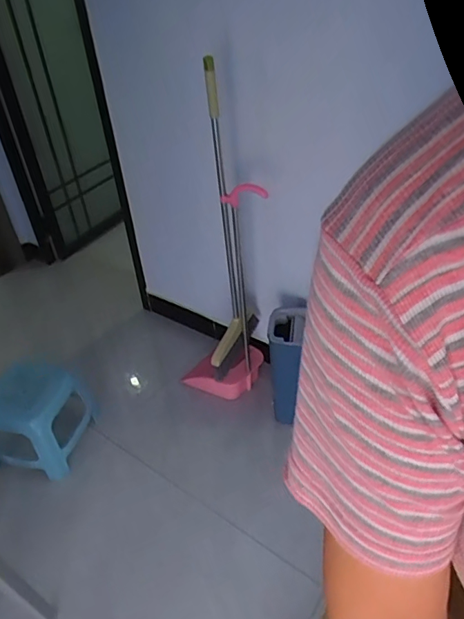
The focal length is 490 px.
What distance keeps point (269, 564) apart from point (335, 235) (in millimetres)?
1276

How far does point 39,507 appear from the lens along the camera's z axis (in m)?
1.428

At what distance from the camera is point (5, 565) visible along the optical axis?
125.2cm

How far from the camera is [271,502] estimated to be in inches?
55.66

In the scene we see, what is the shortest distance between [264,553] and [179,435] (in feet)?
1.560

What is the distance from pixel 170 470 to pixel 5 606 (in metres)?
0.548

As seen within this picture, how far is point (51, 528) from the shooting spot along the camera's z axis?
137.7cm

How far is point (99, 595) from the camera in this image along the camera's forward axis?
125.6 centimetres

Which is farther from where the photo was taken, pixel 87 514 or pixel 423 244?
pixel 87 514

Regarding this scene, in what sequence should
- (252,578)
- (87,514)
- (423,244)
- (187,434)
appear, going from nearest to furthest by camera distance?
(423,244) < (252,578) < (87,514) < (187,434)

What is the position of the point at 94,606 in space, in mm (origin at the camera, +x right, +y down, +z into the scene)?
(-344, 743, 1236)

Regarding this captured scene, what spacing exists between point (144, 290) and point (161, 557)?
1034 millimetres

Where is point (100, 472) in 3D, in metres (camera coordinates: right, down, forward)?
(-0.412, 0.509, 1.548)

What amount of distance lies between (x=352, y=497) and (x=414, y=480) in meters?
0.040

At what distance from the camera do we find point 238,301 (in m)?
1.558

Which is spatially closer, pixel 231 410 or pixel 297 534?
pixel 297 534

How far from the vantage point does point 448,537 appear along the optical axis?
26.2 centimetres

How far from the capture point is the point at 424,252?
193 millimetres

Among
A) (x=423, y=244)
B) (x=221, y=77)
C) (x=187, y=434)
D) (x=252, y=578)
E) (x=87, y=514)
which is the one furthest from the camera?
(x=187, y=434)

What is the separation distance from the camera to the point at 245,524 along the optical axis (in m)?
1.383

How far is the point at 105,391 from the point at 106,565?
56.9 centimetres

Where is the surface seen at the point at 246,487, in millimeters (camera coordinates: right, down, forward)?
(42, 529, 1472)
